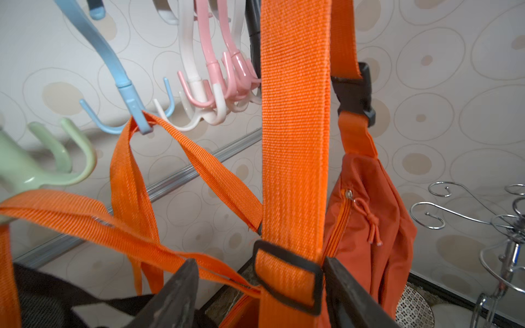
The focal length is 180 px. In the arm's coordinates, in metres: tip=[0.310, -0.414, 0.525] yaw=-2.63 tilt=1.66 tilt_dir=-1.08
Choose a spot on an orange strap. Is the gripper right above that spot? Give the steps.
Orange strap: pixel (296, 52)
Going straight down, the gripper lands at: (260, 269)
Offset right in the image ≈ 0.036 m
Offset up in the image ≈ 0.017 m
Image right, in the arm's axes = (cos(yaw), sin(yaw)) = (cos(-2.63), sin(-2.63)) = (-0.872, -0.490)
Image up, in the arm's axes = (-sin(yaw), cos(yaw)) = (0.490, -0.872)
Move = offset right × image right + offset up × image up = 0.036 × (-0.872, -0.490) + 0.017 × (0.490, -0.872) = (-0.023, -0.032) m
Target = tip + move = (0.310, -0.414) + (-0.023, -0.032) = (0.287, -0.446) m
Length of the move = √((-0.023)² + (-0.032)²) = 0.039 m
Lined up (within 0.02 m)? 0.039 ≥ 0.02, so no
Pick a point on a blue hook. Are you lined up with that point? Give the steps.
Blue hook: pixel (124, 85)
Going straight down, the gripper lands at: (260, 269)
Offset right in the image ≈ -0.086 m
Offset up in the image ≈ 0.087 m
Image right, in the arm's axes = (cos(yaw), sin(yaw)) = (cos(-2.63), sin(-2.63)) = (-0.872, -0.490)
Image up, in the arm's axes = (-sin(yaw), cos(yaw)) = (0.490, -0.872)
Move = offset right × image right + offset up × image up = -0.086 × (-0.872, -0.490) + 0.087 × (0.490, -0.872) = (0.118, -0.034) m
Target = tip + move = (0.310, -0.414) + (0.118, -0.034) = (0.428, -0.448) m
Length of the move = √(0.118² + (-0.034)²) = 0.123 m
Lined up (within 0.02 m)? 0.123 ≥ 0.02, so no
